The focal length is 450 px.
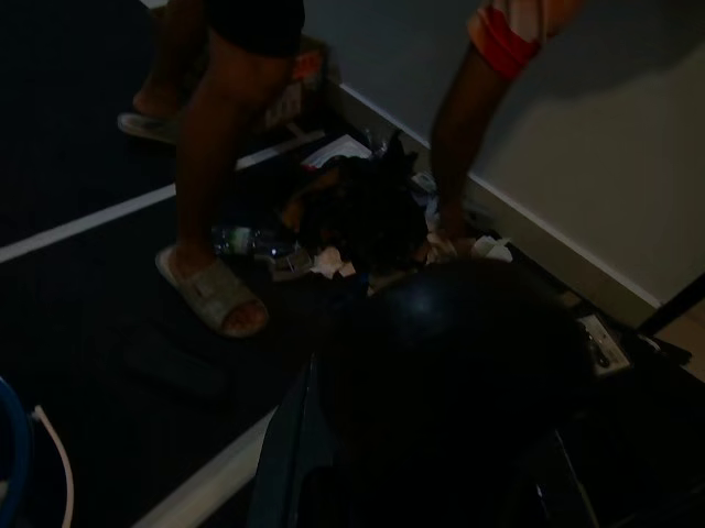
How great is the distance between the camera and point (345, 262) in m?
0.921

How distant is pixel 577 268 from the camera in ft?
3.055

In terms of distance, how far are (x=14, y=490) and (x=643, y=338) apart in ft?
3.380

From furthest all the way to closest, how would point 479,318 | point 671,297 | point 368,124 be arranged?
point 368,124 → point 671,297 → point 479,318

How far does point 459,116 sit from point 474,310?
664 mm

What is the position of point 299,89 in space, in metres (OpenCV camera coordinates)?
(-0.141, -0.452, 1.167)

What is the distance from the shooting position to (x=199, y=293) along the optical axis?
77.4 cm

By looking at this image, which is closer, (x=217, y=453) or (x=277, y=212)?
(x=217, y=453)

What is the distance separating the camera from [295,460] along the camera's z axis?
67mm

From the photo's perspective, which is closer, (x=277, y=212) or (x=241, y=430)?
(x=241, y=430)

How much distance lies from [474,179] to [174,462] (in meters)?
0.817

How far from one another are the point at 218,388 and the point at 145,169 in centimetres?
57.2

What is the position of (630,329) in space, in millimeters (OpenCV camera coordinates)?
(569, 141, 896)

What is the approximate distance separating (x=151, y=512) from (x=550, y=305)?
2.312ft

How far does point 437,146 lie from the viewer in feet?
2.453

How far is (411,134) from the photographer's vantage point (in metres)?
1.097

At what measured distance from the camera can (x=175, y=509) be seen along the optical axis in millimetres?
612

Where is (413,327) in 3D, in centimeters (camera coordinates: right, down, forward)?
(0.9, 1.0, 6.7)

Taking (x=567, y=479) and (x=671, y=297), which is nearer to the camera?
(x=567, y=479)

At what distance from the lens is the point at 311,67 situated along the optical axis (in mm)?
1162

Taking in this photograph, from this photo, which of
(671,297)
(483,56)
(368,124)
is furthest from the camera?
(368,124)

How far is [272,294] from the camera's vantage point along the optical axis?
86.1cm

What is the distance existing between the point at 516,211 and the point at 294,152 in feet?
1.836
